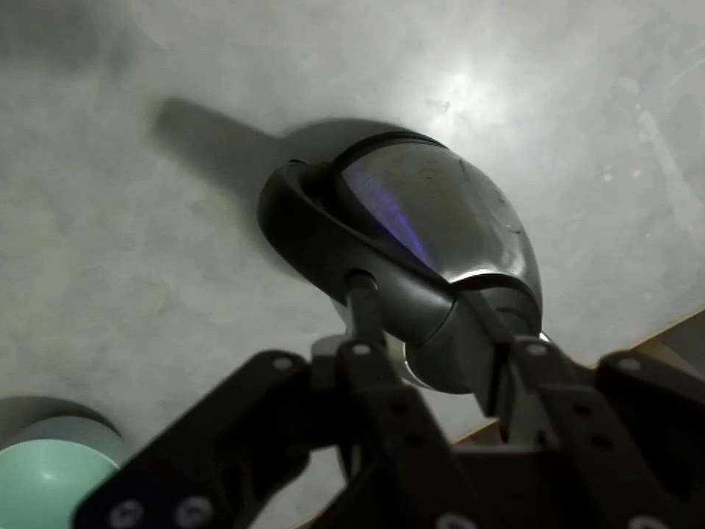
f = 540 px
range to the spot at pixel 517,458 ... 9.5 cm
camera range to the lid at 438,367 ... 32.0 cm
range the spot at pixel 421,158 to the lid at 438,367 ... 16.2 cm
distance from camera to the spot at pixel 429,228 ... 33.7 cm
